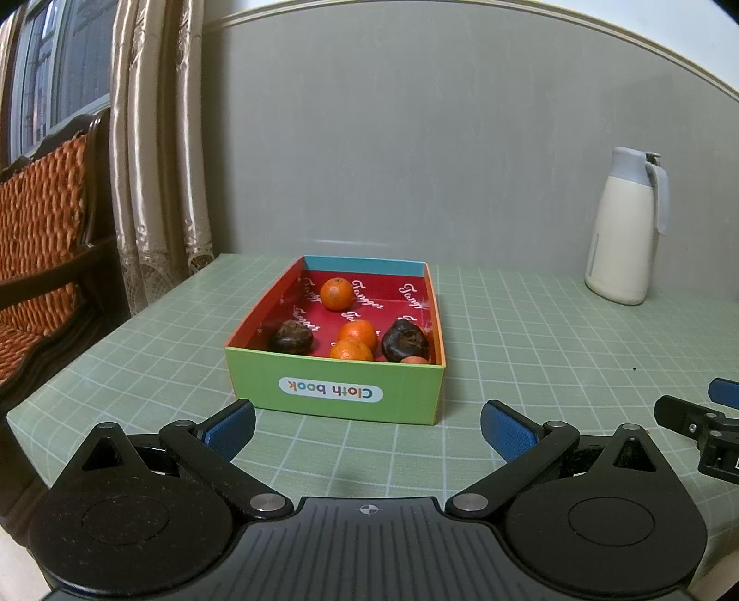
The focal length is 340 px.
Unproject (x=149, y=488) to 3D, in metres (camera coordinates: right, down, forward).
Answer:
(-0.047, 0.036, 0.056)

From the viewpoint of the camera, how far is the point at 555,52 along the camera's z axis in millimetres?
422

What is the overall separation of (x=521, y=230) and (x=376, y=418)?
0.499 m

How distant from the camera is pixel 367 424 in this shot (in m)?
0.260

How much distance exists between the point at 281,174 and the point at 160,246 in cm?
28.4

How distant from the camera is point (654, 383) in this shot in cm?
28.7

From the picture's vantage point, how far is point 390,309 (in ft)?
1.437

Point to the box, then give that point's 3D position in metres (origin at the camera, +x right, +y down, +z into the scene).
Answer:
(337, 393), at (-0.023, 0.055, 0.248)

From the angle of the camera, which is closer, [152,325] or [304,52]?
[152,325]

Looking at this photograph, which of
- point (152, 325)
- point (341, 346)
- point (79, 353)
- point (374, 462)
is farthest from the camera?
point (79, 353)

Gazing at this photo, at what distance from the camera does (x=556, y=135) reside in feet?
1.635

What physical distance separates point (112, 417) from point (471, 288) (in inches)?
19.49

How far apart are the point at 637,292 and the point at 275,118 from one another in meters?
0.744

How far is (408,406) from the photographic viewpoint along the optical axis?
24.9cm

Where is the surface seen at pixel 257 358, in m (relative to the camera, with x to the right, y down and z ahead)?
(-0.081, 0.029, 0.241)

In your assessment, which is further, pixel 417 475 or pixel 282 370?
pixel 282 370

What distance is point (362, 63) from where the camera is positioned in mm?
508

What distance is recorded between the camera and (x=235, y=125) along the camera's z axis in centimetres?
59.7
